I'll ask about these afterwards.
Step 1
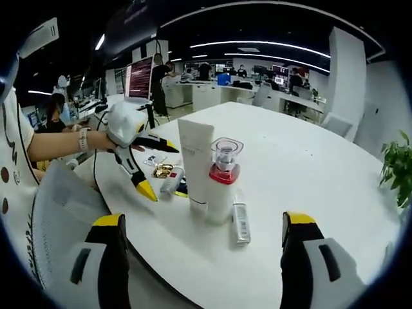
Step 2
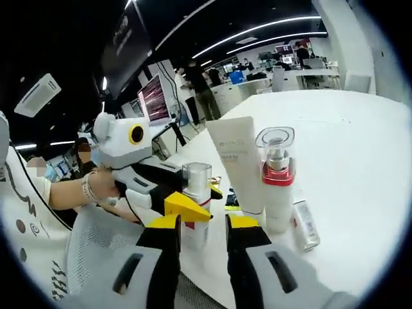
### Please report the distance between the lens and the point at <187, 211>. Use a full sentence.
Relative to the camera, the point at <187, 211> sits at a depth of 12.6cm.

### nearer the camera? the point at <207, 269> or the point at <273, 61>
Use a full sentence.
Between the point at <207, 269> and the point at <273, 61>, the one closer to the camera is the point at <207, 269>.

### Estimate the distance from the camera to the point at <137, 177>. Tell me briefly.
The point at <137, 177> appears at a camera distance of 15.1cm.

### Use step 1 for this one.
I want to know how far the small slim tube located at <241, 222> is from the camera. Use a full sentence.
Relative to the camera, the small slim tube located at <241, 222> sits at a depth of 21.3cm.

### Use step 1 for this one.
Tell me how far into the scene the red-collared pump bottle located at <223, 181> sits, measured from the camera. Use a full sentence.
The z-distance from the camera to the red-collared pump bottle located at <223, 181> is 17.6cm.

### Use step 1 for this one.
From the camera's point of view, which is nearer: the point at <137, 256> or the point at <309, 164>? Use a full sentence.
In the depth comparison of the point at <137, 256> and the point at <309, 164>, the closer one is the point at <137, 256>.

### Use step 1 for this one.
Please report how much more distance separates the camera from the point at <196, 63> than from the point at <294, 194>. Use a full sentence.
The point at <196, 63> is farther from the camera than the point at <294, 194> by 415.7cm.

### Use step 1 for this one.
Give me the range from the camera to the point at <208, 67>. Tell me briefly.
The point at <208, 67> lies at roughly 376.6cm from the camera.

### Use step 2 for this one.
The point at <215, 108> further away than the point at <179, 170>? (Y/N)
Y

